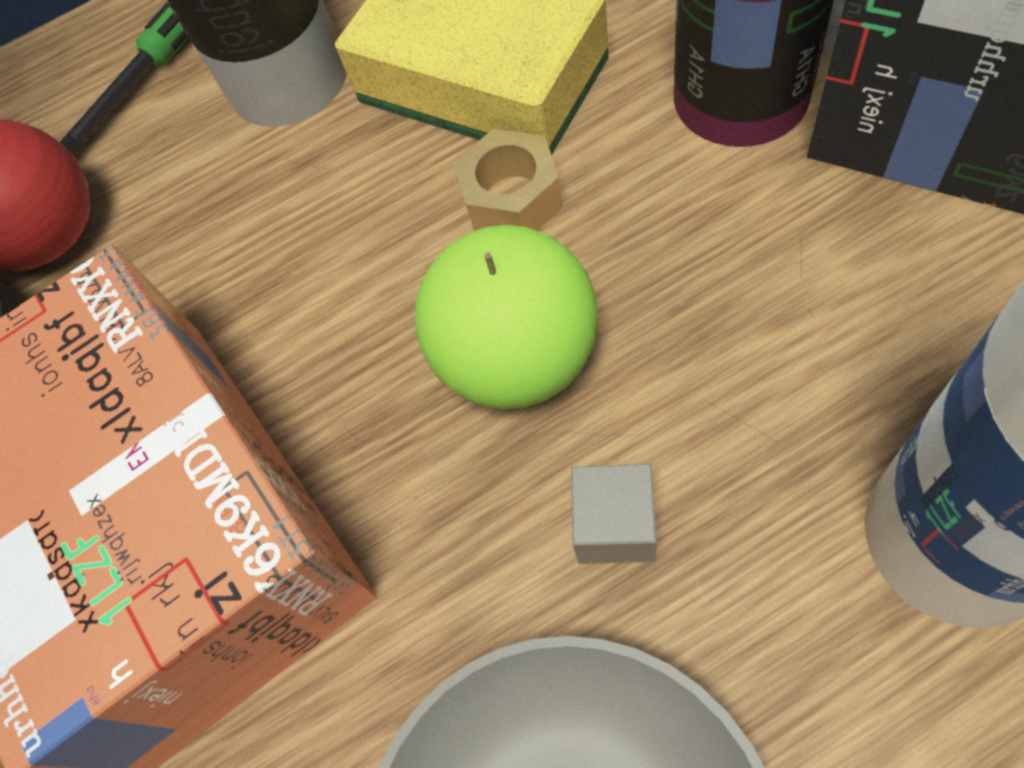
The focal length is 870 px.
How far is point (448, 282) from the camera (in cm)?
28.6
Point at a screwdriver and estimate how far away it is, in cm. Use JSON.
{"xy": [150, 52], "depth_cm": 41.9}
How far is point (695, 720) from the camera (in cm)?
25.6
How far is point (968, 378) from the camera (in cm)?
19.7
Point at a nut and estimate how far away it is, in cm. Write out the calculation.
Pixel: (504, 163)
Edges: (463, 193), (555, 168)
Span in pixels = sqrt((555 - 463)^2 + (193 - 168)^2) = 95 px
Actual span ≈ 3.8 cm
Depth = focal length * actual span / span in pixels = 870 * 3.8 / 95 = 34.8 cm
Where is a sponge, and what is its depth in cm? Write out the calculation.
Pixel: (477, 62)
Edges: (349, 78), (596, 78)
Span in pixels = 596 - 349 = 247 px
Actual span ≈ 10.9 cm
Depth = focal length * actual span / span in pixels = 870 * 10.9 / 247 = 38.4 cm
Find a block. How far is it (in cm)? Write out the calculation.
Pixel: (613, 514)
Edges: (611, 465), (615, 562)
Span in pixels = sqrt((615 - 611)^2 + (562 - 465)^2) = 97 px
Actual span ≈ 3.2 cm
Depth = focal length * actual span / span in pixels = 870 * 3.2 / 97 = 28.7 cm
